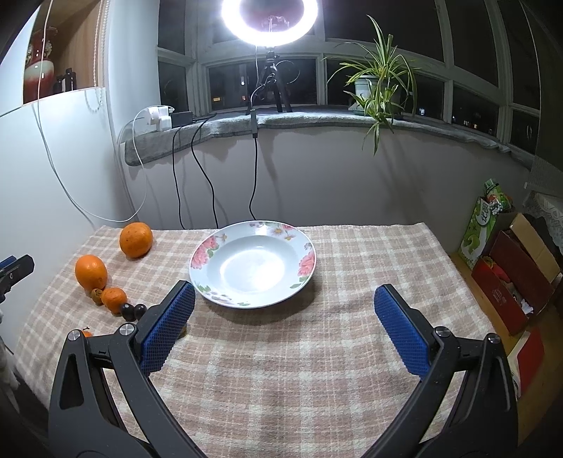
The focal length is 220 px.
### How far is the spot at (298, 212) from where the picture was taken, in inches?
23.2

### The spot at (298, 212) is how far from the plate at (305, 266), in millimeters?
322

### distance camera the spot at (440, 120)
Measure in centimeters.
106.5

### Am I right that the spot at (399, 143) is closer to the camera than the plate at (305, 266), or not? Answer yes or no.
No

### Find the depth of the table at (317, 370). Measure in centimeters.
17.7

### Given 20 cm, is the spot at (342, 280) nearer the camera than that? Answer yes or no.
No

